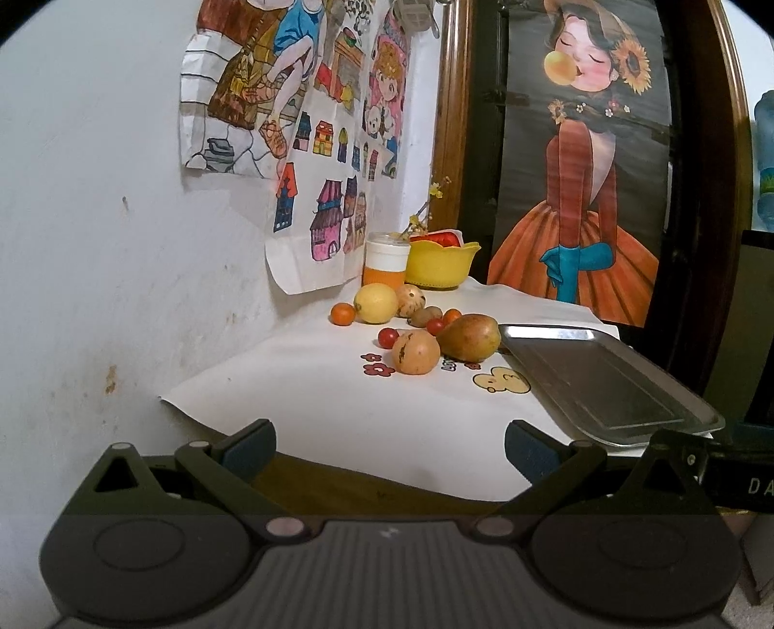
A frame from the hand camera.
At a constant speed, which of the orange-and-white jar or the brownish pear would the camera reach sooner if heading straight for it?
the brownish pear
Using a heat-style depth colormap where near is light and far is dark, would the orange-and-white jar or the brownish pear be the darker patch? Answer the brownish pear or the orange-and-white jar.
the orange-and-white jar
